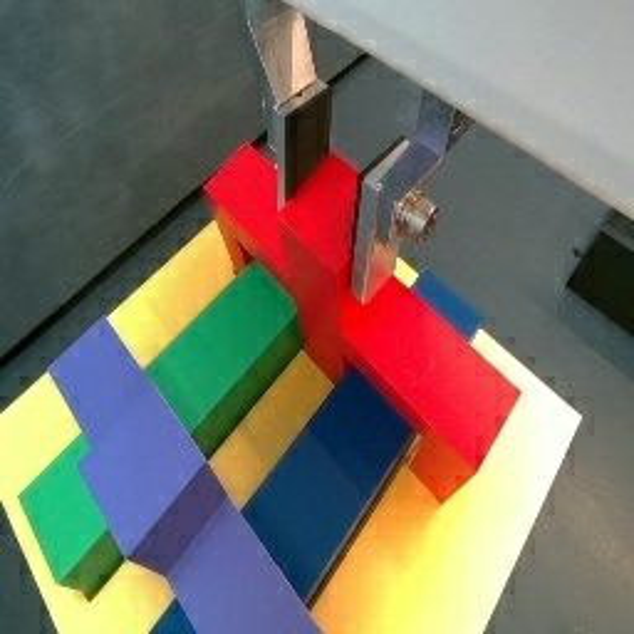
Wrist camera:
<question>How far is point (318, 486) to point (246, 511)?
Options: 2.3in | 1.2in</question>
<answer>1.2in</answer>
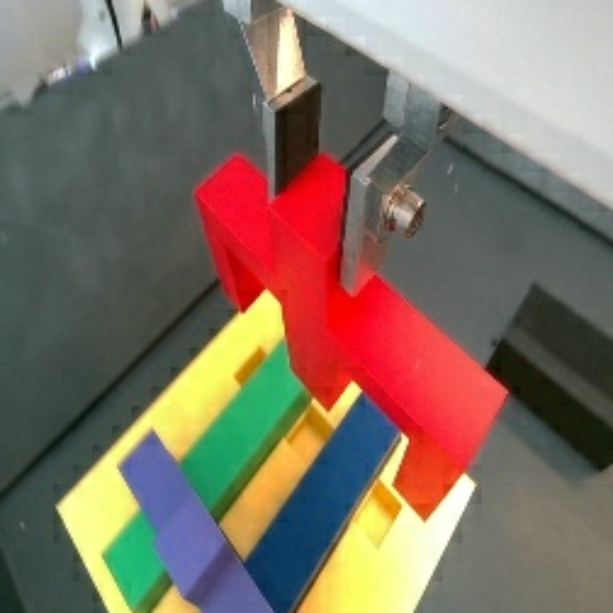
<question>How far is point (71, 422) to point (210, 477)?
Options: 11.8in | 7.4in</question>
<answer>7.4in</answer>
